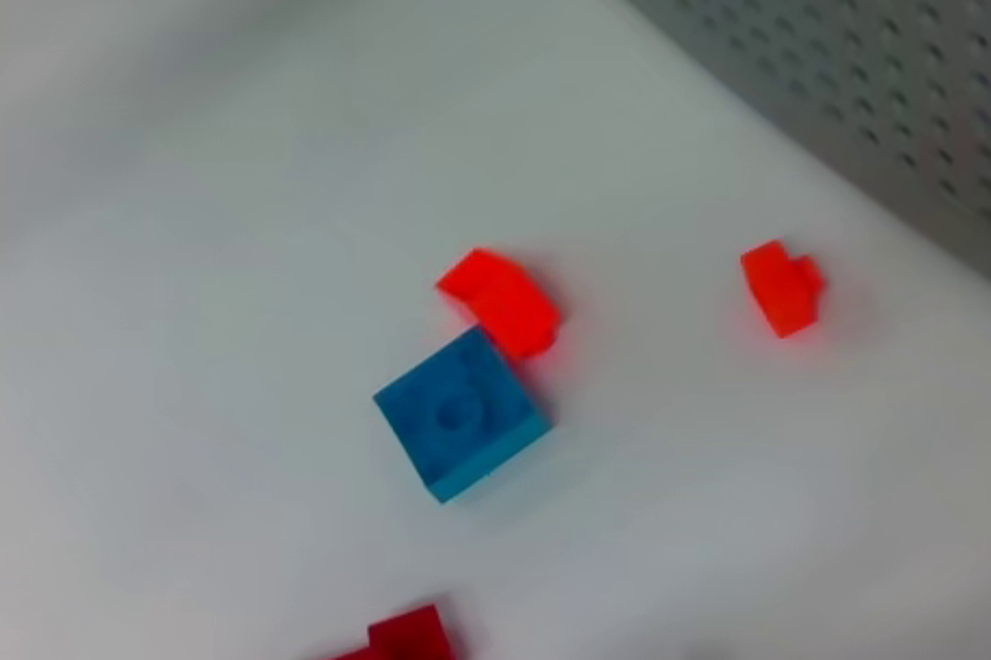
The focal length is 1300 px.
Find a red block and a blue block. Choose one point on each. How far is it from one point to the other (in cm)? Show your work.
Red block: pixel (495, 290), depth: about 32.2 cm
Blue block: pixel (460, 415), depth: about 31.3 cm
Gap across the image: about 3.1 cm
Depth gap = 32.2 - 31.3 = 0.9 cm
Total distance = sqrt(gap across the image^2 + depth gap^2) = sqrt(3.1^2 + 0.9^2) = 3.2 cm
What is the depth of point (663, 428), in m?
0.302
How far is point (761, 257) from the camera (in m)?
0.300
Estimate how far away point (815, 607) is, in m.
0.269
